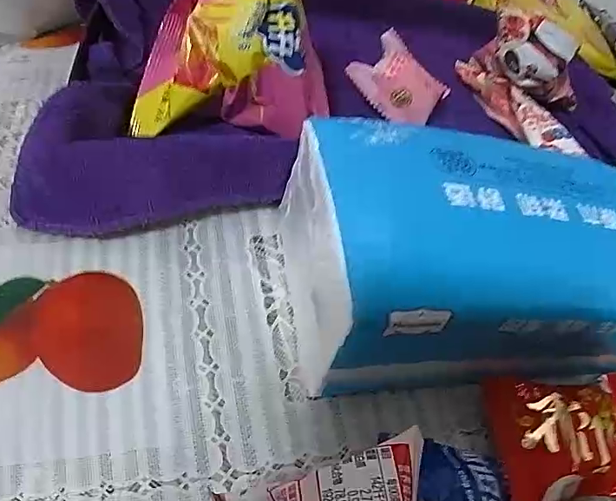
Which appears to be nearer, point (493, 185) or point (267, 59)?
point (493, 185)

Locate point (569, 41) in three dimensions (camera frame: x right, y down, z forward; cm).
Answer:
(15.2, -13.8, 28.2)

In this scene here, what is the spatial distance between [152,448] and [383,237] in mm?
97

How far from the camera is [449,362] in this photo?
0.169m

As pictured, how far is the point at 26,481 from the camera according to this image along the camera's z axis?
0.461 ft

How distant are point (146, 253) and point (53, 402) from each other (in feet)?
0.231

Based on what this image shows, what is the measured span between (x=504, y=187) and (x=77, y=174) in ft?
0.507

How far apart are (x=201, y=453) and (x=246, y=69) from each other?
0.162 meters

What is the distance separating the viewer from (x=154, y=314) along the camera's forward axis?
7.45 inches

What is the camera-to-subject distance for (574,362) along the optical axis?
185mm

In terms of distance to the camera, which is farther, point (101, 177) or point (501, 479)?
point (101, 177)

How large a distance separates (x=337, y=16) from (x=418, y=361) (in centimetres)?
29.0

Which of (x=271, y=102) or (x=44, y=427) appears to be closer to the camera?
(x=44, y=427)

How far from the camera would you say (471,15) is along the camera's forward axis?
0.379 meters

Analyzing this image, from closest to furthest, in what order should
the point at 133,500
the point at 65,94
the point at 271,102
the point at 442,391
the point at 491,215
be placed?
the point at 133,500, the point at 491,215, the point at 442,391, the point at 65,94, the point at 271,102

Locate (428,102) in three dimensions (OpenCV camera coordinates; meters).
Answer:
(0.064, -0.084, 0.282)

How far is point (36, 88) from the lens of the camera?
0.274m

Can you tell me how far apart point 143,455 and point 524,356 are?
13.4 centimetres

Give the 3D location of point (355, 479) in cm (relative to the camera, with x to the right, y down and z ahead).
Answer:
(1.0, 4.8, 10.5)

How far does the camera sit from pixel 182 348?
182 mm

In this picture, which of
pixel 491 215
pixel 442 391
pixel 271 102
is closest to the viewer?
pixel 491 215

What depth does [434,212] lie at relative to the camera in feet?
0.528

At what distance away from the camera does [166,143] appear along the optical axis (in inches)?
7.80
